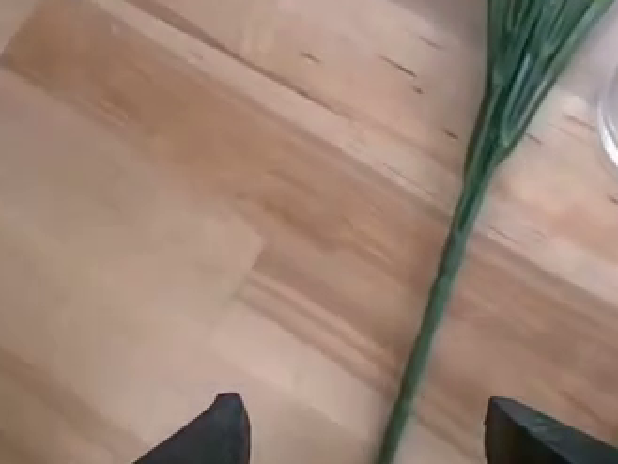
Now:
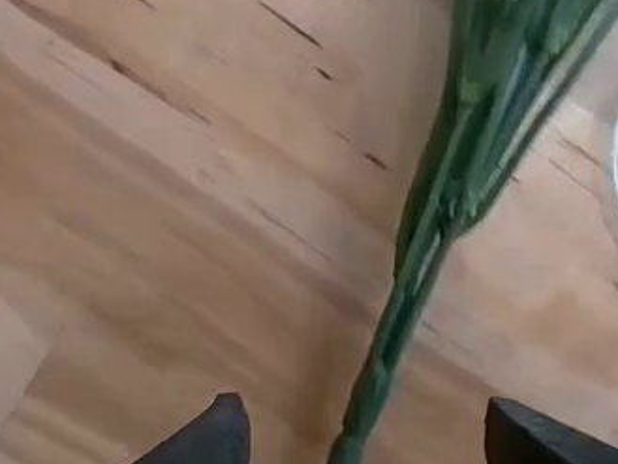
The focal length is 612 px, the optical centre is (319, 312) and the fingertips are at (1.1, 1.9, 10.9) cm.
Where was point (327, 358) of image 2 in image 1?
[427, 245]
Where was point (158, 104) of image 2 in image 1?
[326, 111]
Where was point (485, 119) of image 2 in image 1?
[508, 94]
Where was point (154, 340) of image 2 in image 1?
[326, 238]
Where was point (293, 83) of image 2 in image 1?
[401, 96]
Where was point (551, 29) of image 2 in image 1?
[543, 45]
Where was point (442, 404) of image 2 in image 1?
[498, 271]
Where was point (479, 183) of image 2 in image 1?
[509, 128]
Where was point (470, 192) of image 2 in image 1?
[503, 133]
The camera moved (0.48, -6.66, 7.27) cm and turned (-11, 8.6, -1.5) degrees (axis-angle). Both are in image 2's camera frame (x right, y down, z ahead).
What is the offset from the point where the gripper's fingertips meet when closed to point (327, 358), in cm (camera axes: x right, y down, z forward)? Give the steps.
In image 1: (427, 245)
Lens distortion: small
Corrected for the turn = (427, 245) rotated by (11, -8.6, 1.5) degrees = (340, 126)
Shift in y = 126 − 358 = -232 px
Pixels from centre = 126 − 312 = -186 px
Depth = (focal length × move down − pixels from centre × move ahead) / shift = (612 × (-6.66) − (-186) × 7.27) / (-232) = (-4075.92 − (-1352.22)) / (-232) = -2723.7 / (-232) = 11.7 cm
Right of the camera = (x − centre x) × depth / focal length = (327 − 319) × 11.7 / 612 = 0.2 cm
Down from the camera = (y − centre y) × depth / focal length = (358 − 312) × 11.7 / 612 = 0.9 cm
Offset = (right, down, depth) − fingertips = (0.2, 0.9, 11.7) − (1.1, 1.9, 10.9) = (-0.9, -1.0, 0.8) cm
Is that point where the fingertips would close? maybe
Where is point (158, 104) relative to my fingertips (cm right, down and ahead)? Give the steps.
In image 1: (326, 111)
Lens distortion: small
Corrected for the turn = (326, 111) rotated by (11, -8.6, 1.5) degrees = (237, -34)
Shift in y = -34 − 104 = -138 px
Pixels from centre = -34 − 312 = -346 px
Depth = (focal length × move down − pixels from centre × move ahead) / shift = (612 × (-6.66) − (-346) × 7.27) / (-138) = (-4075.92 − (-2515.42)) / (-138) = -1560.5 / (-138) = 11.3 cm
Right of the camera = (x − centre x) × depth / focal length = (158 − 319) × 11.3 / 612 = -3.0 cm
Down from the camera = (y − centre y) × depth / focal length = (104 − 312) × 11.3 / 612 = -3.8 cm
Offset = (right, down, depth) − fingertips = (-3.0, -3.8, 11.3) − (1.1, 1.9, 10.9) = (-4.1, -5.7, 0.4) cm
Is that point where the fingertips would close? no
